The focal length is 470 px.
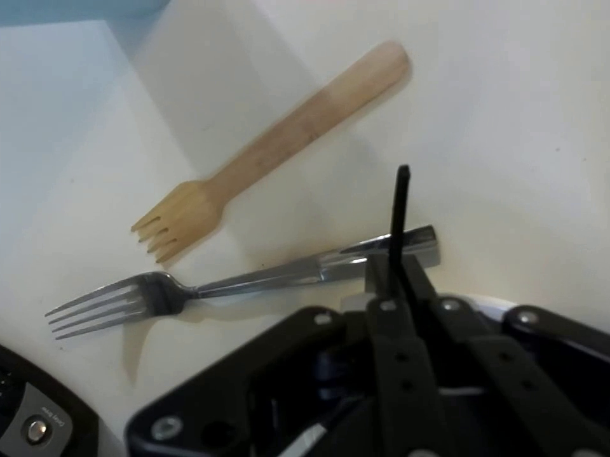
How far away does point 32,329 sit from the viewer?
27.3 cm

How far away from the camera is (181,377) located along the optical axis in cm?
26.0

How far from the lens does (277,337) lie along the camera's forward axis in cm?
11.2

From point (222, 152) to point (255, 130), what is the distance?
0.063 feet

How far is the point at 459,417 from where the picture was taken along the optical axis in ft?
0.29

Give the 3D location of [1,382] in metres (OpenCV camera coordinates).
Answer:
(-0.168, 0.085, 0.259)

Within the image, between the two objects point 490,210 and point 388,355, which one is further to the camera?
point 490,210

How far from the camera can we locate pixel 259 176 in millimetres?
214

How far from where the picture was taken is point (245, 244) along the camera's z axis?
227mm

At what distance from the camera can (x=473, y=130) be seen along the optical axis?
0.615 ft

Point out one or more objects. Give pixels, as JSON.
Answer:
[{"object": "black scoop", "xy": [401, 197]}]

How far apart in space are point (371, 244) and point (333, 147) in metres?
0.05

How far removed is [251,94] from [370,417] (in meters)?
0.15

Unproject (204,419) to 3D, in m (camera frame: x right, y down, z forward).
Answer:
(-0.019, 0.035, 0.086)

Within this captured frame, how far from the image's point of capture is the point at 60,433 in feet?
0.83

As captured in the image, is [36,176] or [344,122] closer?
[344,122]

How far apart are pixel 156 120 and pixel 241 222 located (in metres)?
0.06

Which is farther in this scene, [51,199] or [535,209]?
[51,199]
